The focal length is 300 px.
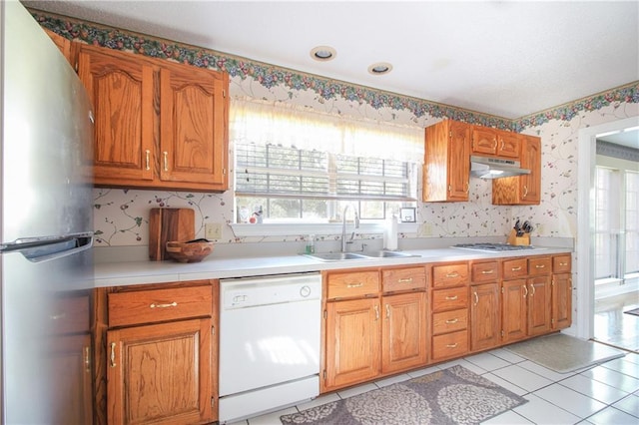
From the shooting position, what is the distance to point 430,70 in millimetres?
2482

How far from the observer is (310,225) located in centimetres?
254

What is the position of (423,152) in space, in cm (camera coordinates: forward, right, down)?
(305, 106, -61)

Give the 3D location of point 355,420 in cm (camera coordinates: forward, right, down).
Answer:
(178, 22, 124)

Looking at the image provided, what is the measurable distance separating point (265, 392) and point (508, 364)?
203 cm

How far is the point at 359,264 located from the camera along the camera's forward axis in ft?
6.75

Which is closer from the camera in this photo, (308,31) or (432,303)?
(308,31)

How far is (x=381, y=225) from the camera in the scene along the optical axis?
2.84 m

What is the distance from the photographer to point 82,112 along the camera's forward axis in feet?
4.11

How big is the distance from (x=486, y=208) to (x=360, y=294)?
91.2 inches

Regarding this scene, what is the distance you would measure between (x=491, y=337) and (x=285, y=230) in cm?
205

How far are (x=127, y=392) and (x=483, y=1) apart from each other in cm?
279

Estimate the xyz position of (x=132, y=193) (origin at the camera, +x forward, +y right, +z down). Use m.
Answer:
(2.02, -1.26, -0.13)

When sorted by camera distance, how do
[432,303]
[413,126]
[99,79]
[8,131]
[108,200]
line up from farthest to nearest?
[413,126] → [432,303] → [108,200] → [99,79] → [8,131]

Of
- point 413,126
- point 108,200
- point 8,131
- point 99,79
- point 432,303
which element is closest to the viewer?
point 8,131

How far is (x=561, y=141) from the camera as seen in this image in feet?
10.7

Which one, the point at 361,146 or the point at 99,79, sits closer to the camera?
the point at 99,79

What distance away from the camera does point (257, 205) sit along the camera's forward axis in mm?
2477

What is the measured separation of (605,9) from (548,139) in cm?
189

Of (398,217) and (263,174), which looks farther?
(398,217)

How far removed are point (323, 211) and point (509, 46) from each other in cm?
186

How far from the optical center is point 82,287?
121cm

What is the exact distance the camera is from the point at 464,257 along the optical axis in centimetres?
250
